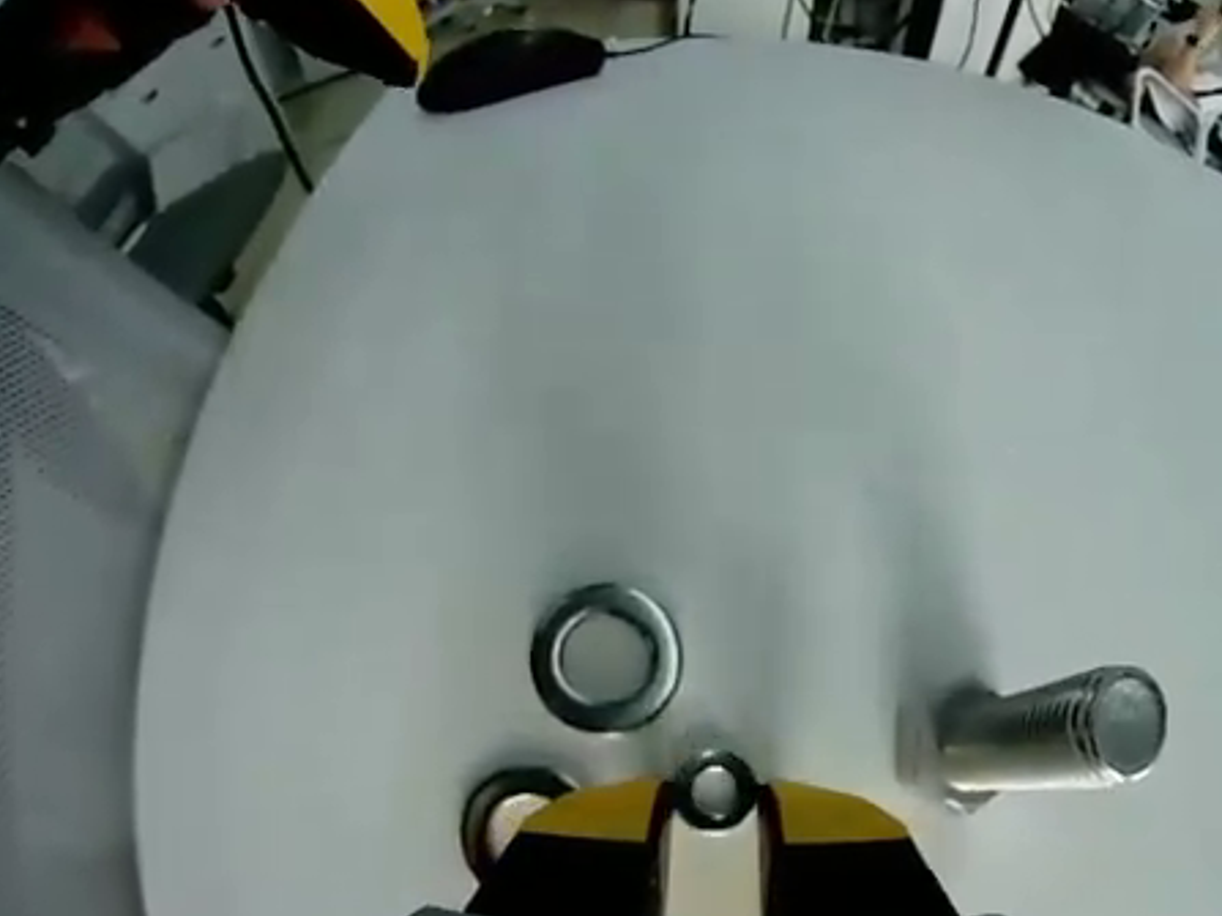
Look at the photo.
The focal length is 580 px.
From the viewpoint of this photo, the dark mouse is 232 millimetres away.
The small washer seen at x=621, y=602 measures 35 millimetres across.
The small washer seen at x=621, y=602 and the dark mouse seen at x=518, y=61 sit about 304 millimetres from each other.
